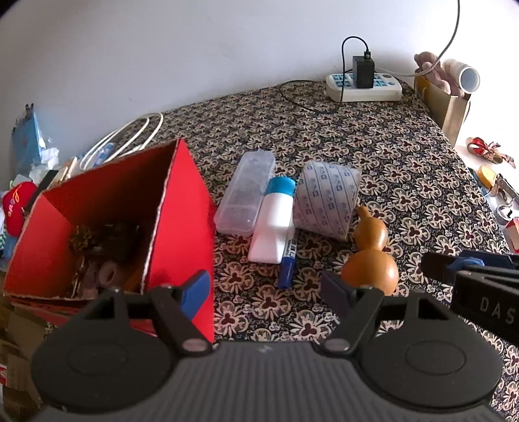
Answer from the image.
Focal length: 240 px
Question: What's the straight distance from the power strip at 386,88 over to the blue cap at 280,183?
Answer: roughly 335 mm

Question: What's the straight distance from the big printed tape roll at 327,189 over to the patterned cloth at 417,185?
Answer: roughly 176 mm

Question: Tell me the width of the big printed tape roll in the real world.
Answer: roughly 60 mm

Question: Who is nearer to the camera, the blue cap or the big printed tape roll?
Answer: the big printed tape roll

Question: Can you see whether the power strip or the patterned cloth at 417,185 is farther from the camera?
Answer: the power strip

